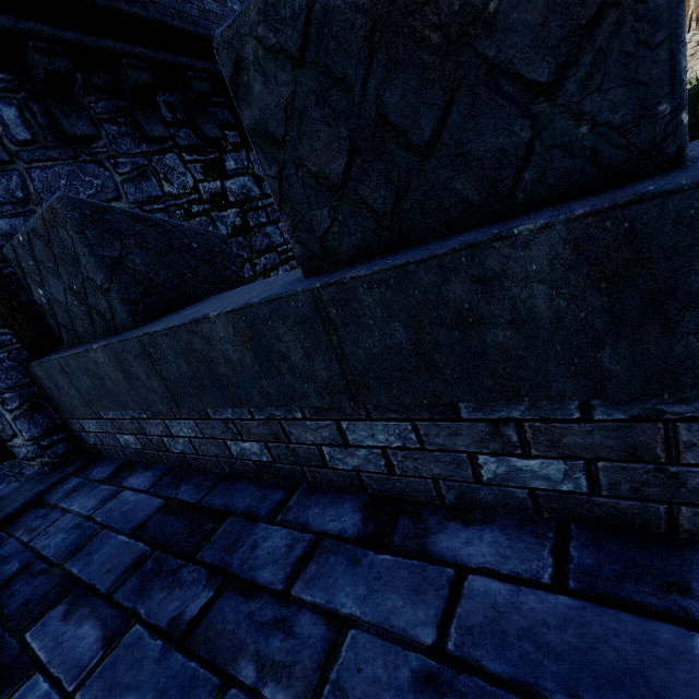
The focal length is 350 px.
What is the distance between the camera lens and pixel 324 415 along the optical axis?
5.29 ft

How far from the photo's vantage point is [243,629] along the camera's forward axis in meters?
1.32

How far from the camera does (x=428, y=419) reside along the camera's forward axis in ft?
4.40

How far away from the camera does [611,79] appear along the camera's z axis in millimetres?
902

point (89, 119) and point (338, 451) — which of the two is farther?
point (89, 119)

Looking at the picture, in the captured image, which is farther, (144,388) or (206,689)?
(144,388)

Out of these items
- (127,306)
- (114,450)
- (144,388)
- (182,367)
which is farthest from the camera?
(114,450)

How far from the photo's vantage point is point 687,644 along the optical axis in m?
0.87

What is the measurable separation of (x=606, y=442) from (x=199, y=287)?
300 centimetres

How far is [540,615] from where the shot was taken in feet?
3.38

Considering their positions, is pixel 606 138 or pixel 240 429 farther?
pixel 240 429

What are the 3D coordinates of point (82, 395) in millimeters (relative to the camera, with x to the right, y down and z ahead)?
(-2235, 389, 2926)

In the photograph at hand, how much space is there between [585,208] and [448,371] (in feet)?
1.95

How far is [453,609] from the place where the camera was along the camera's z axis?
112 cm

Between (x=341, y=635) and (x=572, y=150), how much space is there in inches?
65.4

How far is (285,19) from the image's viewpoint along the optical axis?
119 cm

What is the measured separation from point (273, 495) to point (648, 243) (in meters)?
1.91

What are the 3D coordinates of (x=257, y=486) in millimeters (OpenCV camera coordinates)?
(-549, 815, 2078)

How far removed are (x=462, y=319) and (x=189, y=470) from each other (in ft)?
7.67

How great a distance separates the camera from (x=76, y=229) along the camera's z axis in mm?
2367

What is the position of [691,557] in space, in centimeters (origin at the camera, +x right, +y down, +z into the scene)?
(101, 61, 103)

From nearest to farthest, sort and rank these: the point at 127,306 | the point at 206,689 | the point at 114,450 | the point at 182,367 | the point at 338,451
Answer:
the point at 206,689
the point at 338,451
the point at 182,367
the point at 127,306
the point at 114,450

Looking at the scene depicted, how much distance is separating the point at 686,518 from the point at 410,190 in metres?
1.36
